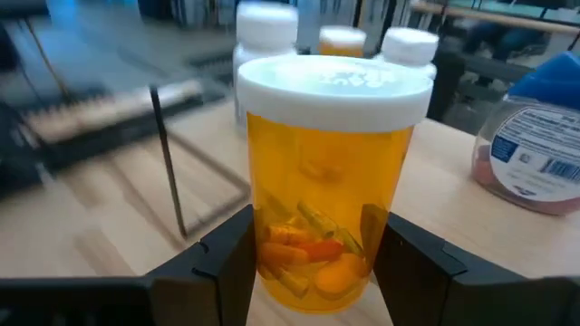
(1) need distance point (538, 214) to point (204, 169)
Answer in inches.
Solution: Somewhere around 15.1in.
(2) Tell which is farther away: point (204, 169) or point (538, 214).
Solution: Point (204, 169) is deeper.
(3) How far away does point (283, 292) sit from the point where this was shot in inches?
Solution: Looks like 3.5in.
